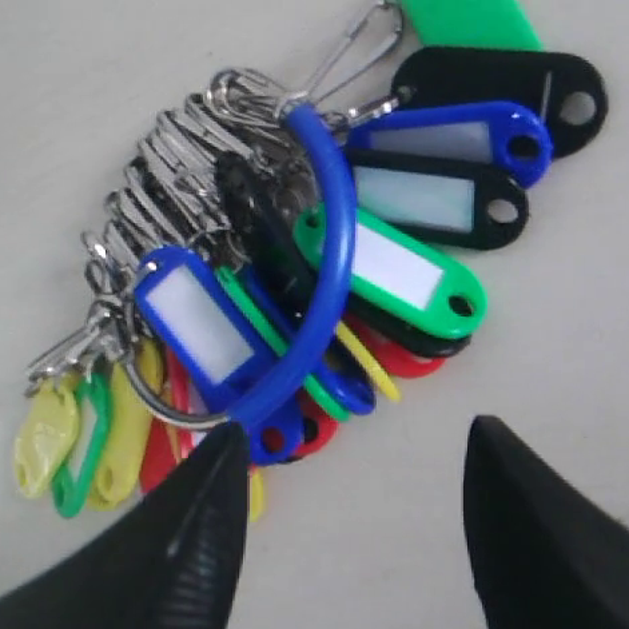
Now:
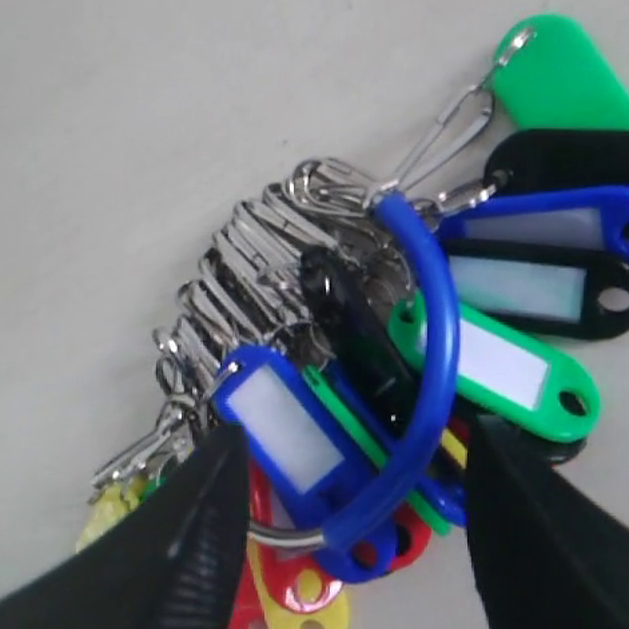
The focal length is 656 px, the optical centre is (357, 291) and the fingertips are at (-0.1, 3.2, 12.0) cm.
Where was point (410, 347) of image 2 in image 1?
[312, 250]
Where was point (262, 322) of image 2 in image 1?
[186, 229]
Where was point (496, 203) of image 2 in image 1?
[397, 116]
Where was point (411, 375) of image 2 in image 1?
[311, 275]
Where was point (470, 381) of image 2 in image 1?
[368, 282]
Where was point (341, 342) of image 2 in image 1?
[254, 247]
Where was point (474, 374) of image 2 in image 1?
[372, 277]
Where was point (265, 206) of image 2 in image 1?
[187, 116]
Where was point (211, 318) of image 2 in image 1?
[137, 224]
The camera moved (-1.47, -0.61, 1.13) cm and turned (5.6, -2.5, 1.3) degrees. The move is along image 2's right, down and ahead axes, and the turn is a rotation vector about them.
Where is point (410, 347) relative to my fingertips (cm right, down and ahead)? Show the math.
In image 1: (312, 250)
Lens distortion: small
With the camera's turn undone = (312, 250) rotated by (-5.6, 2.5, -1.3) degrees = (341, 315)
Shift in x = 341 − 410 = -69 px
Pixels from centre = 341 − 357 = -16 px
Depth = (focal length × move right − pixels from centre × move ahead) ÷ shift = (656 × (-1.47) − (-16) × 1.13) ÷ (-69) = (-964.32 − (-18.08)) ÷ (-69) = -946.24 ÷ (-69) = 13.7 cm
Right of the camera = (x − centre x) × depth ÷ focal length = (410 − 357) × 13.7 ÷ 656 = 1.1 cm
Down from the camera = (y − centre y) × depth ÷ focal length = (347 − 291) × 13.7 ÷ 656 = 1.2 cm
Offset = (right, down, depth) − fingertips = (1.1, 1.2, 13.7) − (-0.1, 3.2, 12.0) = (1.2, -2.0, 1.7) cm
Would closing now pinch that exact spot? no
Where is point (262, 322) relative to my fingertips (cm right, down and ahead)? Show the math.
In image 1: (186, 229)
Lens distortion: small
With the camera's turn undone = (186, 229) rotated by (-5.6, 2.5, -1.3) degrees = (216, 297)
Shift in x = 216 − 262 = -46 px
Pixels from centre = 216 − 357 = -141 px
Depth = (focal length × move right − pixels from centre × move ahead) ÷ shift = (656 × (-1.47) − (-141) × 1.13) ÷ (-46) = (-964.32 − (-159.33)) ÷ (-46) = -804.99 ÷ (-46) = 17.5 cm
Right of the camera = (x − centre x) × depth ÷ focal length = (262 − 357) × 17.5 ÷ 656 = -2.5 cm
Down from the camera = (y − centre y) × depth ÷ focal length = (322 − 291) × 17.5 ÷ 656 = 0.8 cm
Offset = (right, down, depth) − fingertips = (-2.5, 0.8, 17.5) − (-0.1, 3.2, 12.0) = (-2.4, -2.4, 5.5) cm
Would closing now pinch that exact spot? no
